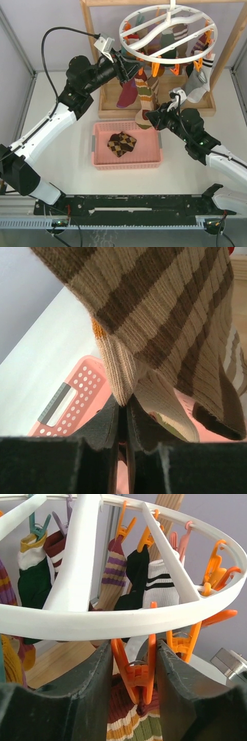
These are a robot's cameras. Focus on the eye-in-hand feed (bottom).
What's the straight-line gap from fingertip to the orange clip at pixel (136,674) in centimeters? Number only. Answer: 2.0
